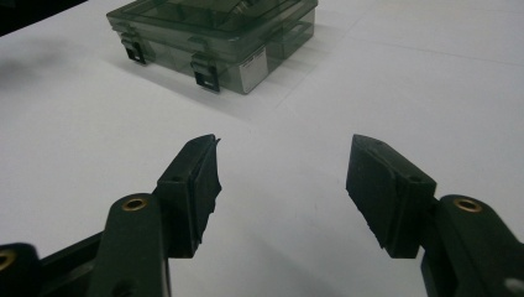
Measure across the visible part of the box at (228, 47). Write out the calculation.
Physical size: about 18.6 cm
Edge pixels: (125, 47), (298, 47)
Apparent size = 298 - 125 = 173 px
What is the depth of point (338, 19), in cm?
31.6
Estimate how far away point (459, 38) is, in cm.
25.7
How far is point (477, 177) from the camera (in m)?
0.158
